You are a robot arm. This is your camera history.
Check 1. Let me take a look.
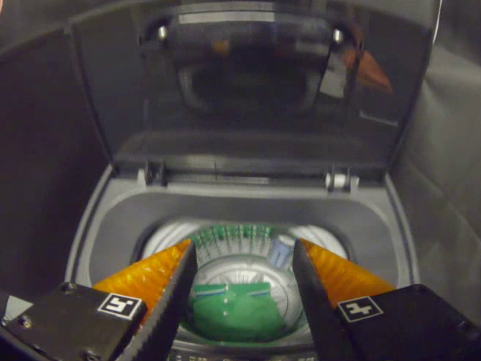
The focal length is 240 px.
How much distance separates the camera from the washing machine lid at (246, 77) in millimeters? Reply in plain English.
Approximately 209 millimetres.
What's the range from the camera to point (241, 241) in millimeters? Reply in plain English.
I'd say 322 millimetres.
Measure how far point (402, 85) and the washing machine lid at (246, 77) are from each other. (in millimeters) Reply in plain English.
Somewhere around 181 millimetres.
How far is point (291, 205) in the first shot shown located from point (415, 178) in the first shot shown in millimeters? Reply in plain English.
Roughly 472 millimetres.
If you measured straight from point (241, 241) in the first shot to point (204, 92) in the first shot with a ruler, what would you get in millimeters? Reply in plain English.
~226 millimetres
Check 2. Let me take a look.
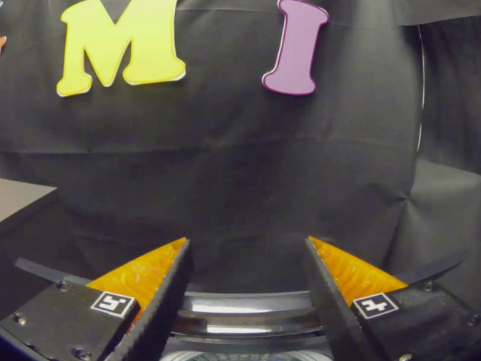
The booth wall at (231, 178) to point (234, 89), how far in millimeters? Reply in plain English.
I get 253 millimetres.
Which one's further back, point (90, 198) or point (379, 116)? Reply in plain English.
Point (90, 198) is further away.
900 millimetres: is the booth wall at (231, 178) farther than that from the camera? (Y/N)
N
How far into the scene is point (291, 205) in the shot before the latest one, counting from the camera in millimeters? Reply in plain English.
Depth: 281 millimetres.
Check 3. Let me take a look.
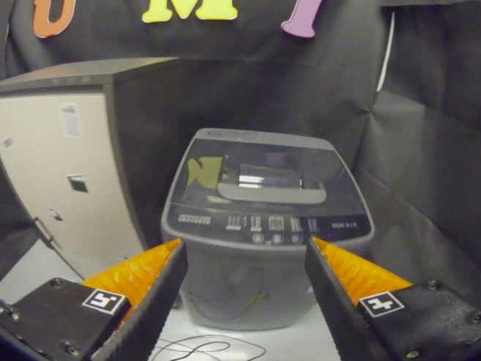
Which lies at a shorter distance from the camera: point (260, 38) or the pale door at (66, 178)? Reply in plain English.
The pale door at (66, 178) is nearer.
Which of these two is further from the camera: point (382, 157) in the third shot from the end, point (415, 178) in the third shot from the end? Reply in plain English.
Point (415, 178) in the third shot from the end is the more distant one.
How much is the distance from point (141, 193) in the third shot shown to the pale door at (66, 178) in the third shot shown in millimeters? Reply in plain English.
They're about 150 millimetres apart.
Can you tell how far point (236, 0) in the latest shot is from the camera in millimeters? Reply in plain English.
About 591 millimetres.
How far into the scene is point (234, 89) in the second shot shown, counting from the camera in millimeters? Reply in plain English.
Maybe 503 millimetres.
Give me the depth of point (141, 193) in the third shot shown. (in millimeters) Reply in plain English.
It's 416 millimetres away.
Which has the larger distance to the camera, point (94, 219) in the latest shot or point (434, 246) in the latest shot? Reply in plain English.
Point (434, 246) in the latest shot is the farther one.
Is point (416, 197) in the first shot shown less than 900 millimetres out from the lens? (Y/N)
Y
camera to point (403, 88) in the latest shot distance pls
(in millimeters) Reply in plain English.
About 611 millimetres from the camera.
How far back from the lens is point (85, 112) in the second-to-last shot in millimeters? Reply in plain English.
Close to 488 millimetres.
